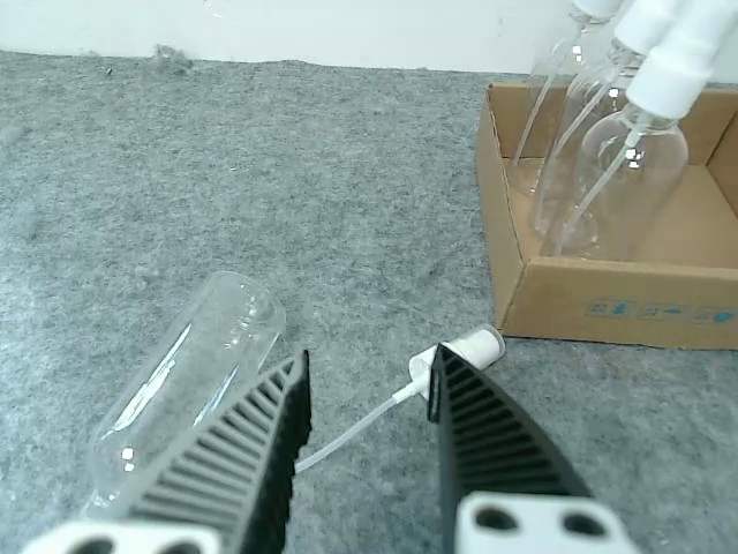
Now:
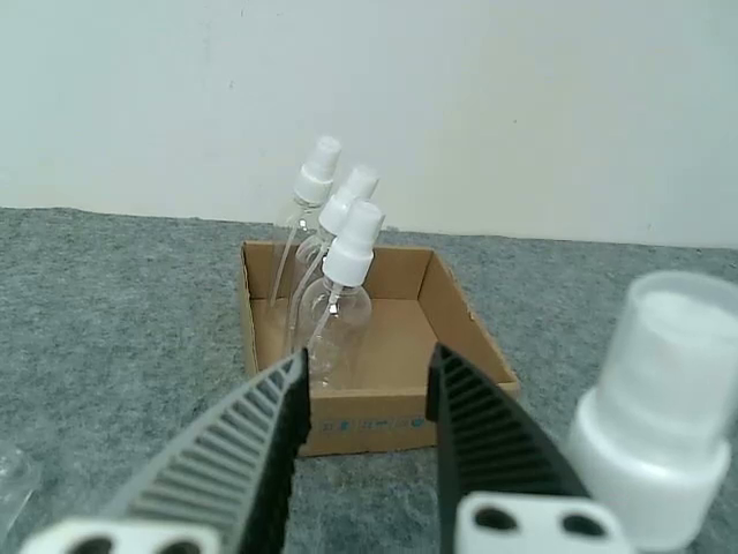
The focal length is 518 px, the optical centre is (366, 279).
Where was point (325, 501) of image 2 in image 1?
[586, 394]
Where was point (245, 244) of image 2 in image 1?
[490, 87]
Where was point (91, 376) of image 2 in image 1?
[325, 229]
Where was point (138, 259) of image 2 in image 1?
[366, 112]
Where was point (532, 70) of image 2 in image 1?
out of view
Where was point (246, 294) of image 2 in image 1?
[495, 144]
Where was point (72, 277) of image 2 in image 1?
[302, 130]
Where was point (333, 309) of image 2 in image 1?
[630, 155]
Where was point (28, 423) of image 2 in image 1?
[270, 268]
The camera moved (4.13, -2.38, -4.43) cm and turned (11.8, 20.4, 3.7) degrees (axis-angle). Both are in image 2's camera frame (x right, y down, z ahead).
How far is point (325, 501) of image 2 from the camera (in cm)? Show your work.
In image 1: (586, 394)
Lens distortion: small
Without the rotation = (586, 394) rotated by (-11.8, -20.4, -3.7) degrees = (406, 490)
Disparity in x = 406 − 325 = 81 px
Pixels from centre = 406 − 366 = 40 px
Depth = (focal length × move right − pixels from centre × move ahead) / disparity = (518 × 4.13 − 40 × (-4.43)) / 81 = (2139.34 − (-177.2)) / 81 = 2316.54 / 81 = 28.6 cm
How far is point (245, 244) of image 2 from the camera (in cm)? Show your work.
In image 1: (490, 87)
Lens distortion: small
Without the rotation = (490, 87) rotated by (-11.8, -20.4, -3.7) degrees = (292, 203)
Disparity in x = 292 − 245 = 47 px
Pixels from centre = 292 − 366 = -74 px
Depth = (focal length × move right − pixels from centre × move ahead) / disparity = (518 × 4.13 − (-74) × (-4.43)) / 47 = (2139.34 − 327.82) / 47 = 1811.52 / 47 = 38.5 cm
